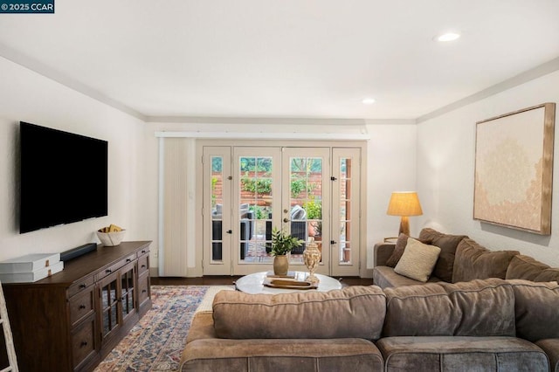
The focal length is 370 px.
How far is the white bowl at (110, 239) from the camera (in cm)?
383.8
